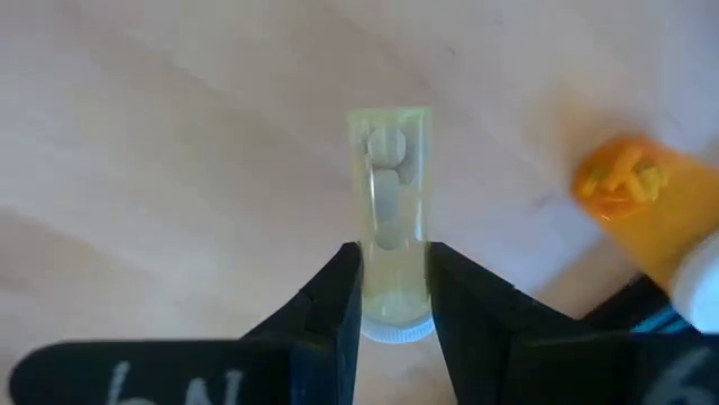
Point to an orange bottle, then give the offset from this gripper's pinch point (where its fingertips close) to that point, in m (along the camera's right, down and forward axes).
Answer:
(629, 187), offset (0.099, -0.024, 0.036)

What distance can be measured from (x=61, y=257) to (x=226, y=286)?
7.0 centimetres

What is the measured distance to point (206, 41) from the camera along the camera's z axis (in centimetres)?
11.9

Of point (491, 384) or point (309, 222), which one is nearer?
point (491, 384)

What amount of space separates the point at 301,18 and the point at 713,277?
0.141 m

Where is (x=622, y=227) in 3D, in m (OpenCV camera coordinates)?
(0.108, 0.011, 0.146)

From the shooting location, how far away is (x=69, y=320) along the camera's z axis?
174 mm

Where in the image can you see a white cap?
(394,330)

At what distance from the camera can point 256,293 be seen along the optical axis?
174 mm

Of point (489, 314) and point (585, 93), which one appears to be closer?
point (489, 314)

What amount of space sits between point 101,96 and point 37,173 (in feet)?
0.142

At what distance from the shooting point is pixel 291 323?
0.062m

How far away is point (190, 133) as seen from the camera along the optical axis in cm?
13.4

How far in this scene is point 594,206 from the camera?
0.153 m

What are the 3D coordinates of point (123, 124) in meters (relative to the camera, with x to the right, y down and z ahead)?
(-0.084, -0.027, 0.130)

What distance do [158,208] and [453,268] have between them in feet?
0.397

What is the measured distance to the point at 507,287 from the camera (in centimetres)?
7.7

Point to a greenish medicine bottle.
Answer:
[388, 191]

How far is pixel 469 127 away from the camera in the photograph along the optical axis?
139 mm

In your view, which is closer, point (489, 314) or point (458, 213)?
point (489, 314)
